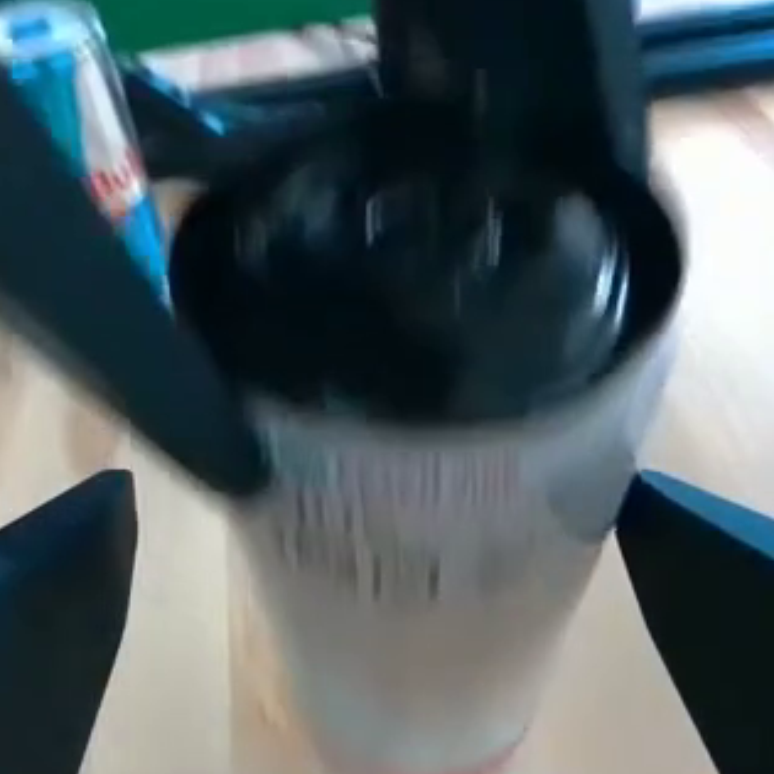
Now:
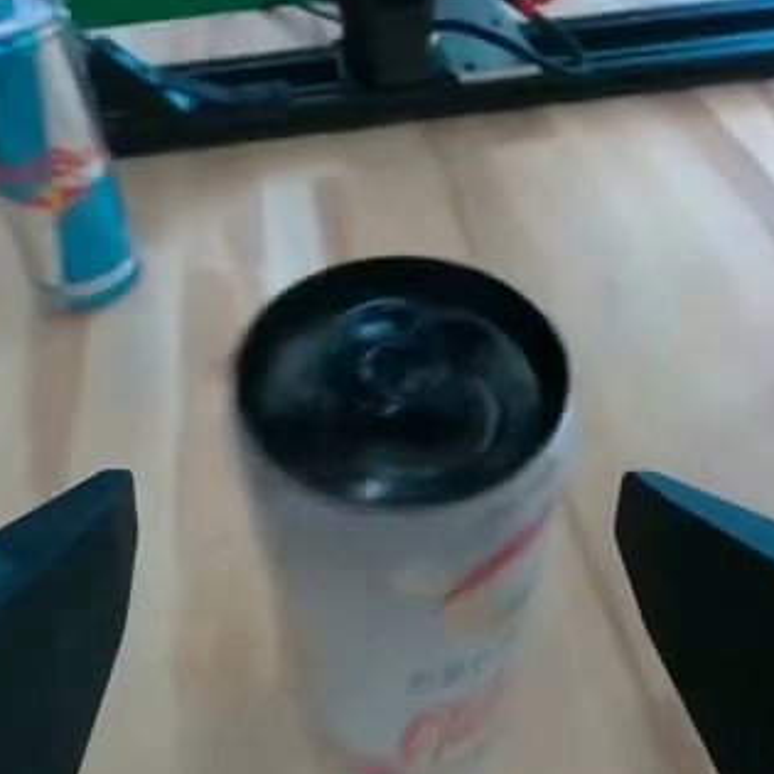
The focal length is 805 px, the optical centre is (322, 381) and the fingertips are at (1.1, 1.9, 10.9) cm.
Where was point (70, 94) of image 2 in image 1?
[107, 115]
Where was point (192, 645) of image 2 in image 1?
[250, 696]
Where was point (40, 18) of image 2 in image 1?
[77, 38]
